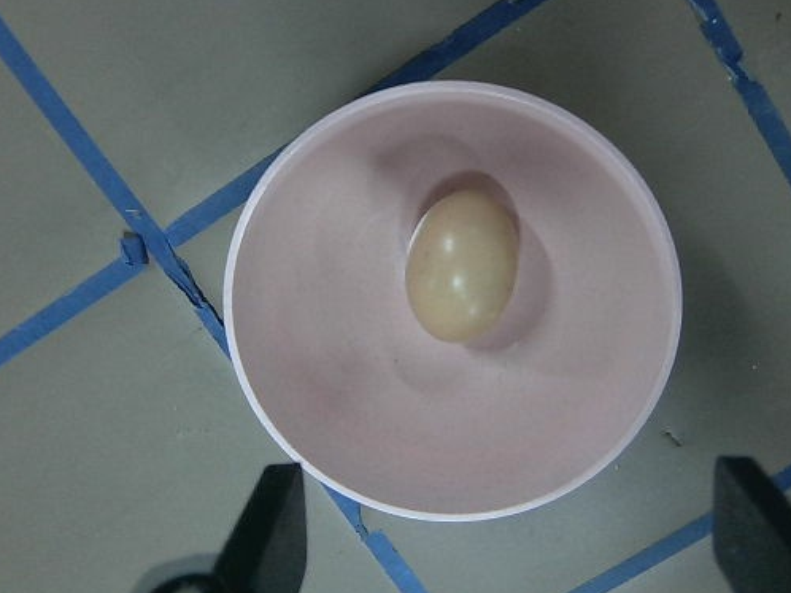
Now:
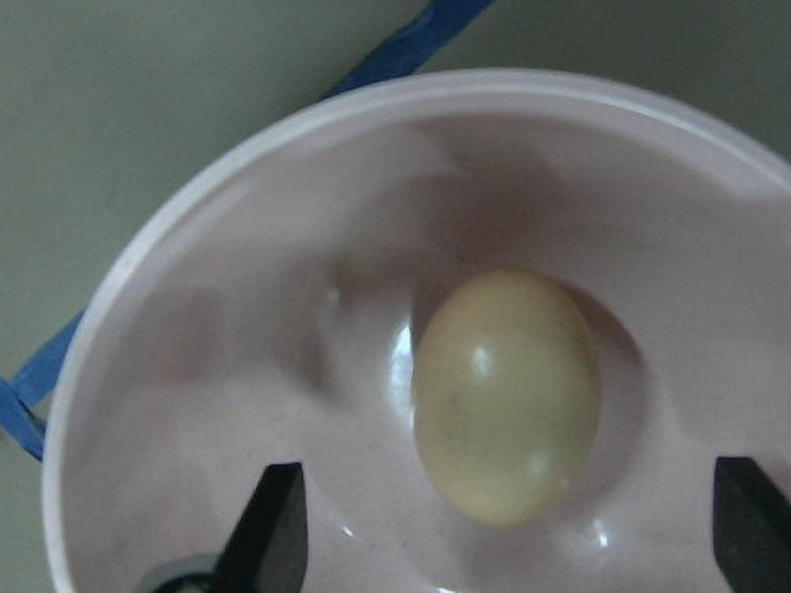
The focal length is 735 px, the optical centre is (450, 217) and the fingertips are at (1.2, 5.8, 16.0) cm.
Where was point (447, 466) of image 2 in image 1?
[421, 301]
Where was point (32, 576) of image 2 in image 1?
[158, 354]
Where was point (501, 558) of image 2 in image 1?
[452, 376]
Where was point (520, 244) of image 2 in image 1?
[485, 182]
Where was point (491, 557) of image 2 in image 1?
[446, 374]
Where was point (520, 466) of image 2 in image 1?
[463, 308]
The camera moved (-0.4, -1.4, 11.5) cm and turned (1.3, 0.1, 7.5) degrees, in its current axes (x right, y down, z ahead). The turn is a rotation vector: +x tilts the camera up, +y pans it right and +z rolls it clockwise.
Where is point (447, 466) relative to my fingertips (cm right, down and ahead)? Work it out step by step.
Same point in image 1: (421, 301)
Lens distortion: small
Without the rotation = (421, 301) rotated by (-1.3, -0.1, -7.5) degrees = (432, 321)
Shift in y = 321 - 466 = -145 px
Pixels from centre = 321 - 217 = 104 px
Depth = (focal length · move down - pixels from centre · move ahead) / shift = (735 · (-1.4) - 104 · 11.5) / (-145) = (-1029 - 1196) / (-145) = -2225 / (-145) = 15.3 cm
Right of the camera = (x - centre x) · depth / focal length = (447 - 450) · 15.3 / 735 = -0.1 cm
Down from the camera = (y - centre y) · depth / focal length = (466 - 217) · 15.3 / 735 = 5.2 cm
Offset = (right, down, depth) - fingertips = (-0.1, 5.2, 15.3) - (1.2, 5.8, 16.0) = (-1.3, -0.6, -0.7) cm
Would the fingertips close on that exact spot? yes
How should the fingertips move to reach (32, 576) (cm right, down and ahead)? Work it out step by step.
Same point in image 1: (158, 354)
Lens distortion: small
Without the rotation = (158, 354) rotated by (-1.3, -0.1, -7.5) degrees = (177, 409)
Shift in y = 409 - 576 = -167 px
Pixels from centre = 409 - 217 = 192 px
Depth = (focal length · move down - pixels from centre · move ahead) / shift = (735 · (-1.4) - 192 · 11.5) / (-167) = (-1029 - 2208) / (-167) = -3237 / (-167) = 19.4 cm
Right of the camera = (x - centre x) · depth / focal length = (32 - 450) · 19.4 / 735 = -11.0 cm
Down from the camera = (y - centre y) · depth / focal length = (576 - 217) · 19.4 / 735 = 9.5 cm
Offset = (right, down, depth) - fingertips = (-11.0, 9.5, 19.4) - (1.2, 5.8, 16.0) = (-12.2, 3.7, 3.4) cm
Would the fingertips close on that exact spot? no
